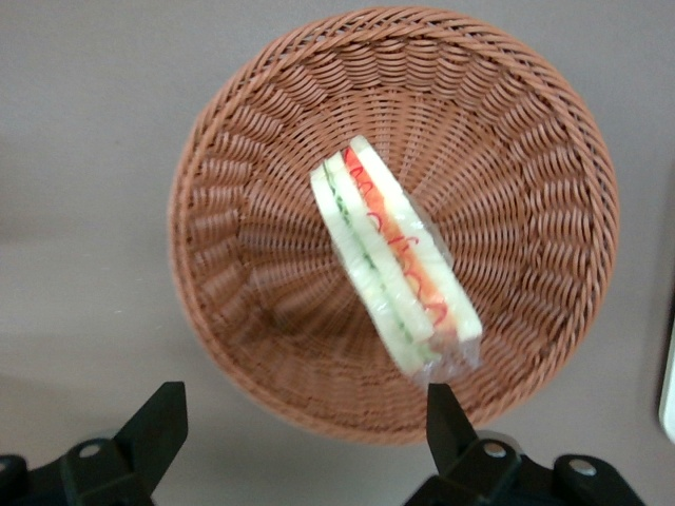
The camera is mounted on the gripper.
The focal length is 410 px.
What's the camera depth reading for the spot at pixel x=288, y=309 in mm? Answer in JSON. -> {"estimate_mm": 327}
how far away is the spot at pixel x=319, y=278 from the spot at pixel x=218, y=465
[mm] Answer in JSON. -> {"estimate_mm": 215}
From this vantage point, how far off is the spot at pixel x=411, y=308 in mm? Answer in JSON. -> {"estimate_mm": 211}
Under 220 millimetres from the camera, the spot at pixel x=218, y=465? Answer in JSON. -> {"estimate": false}
camera distance: the spot at pixel x=263, y=306 less than the spot at pixel x=577, y=264? Answer in JSON. -> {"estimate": false}
Depth reading at the spot at pixel x=396, y=425 in mm? Answer in JSON. -> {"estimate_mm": 309}
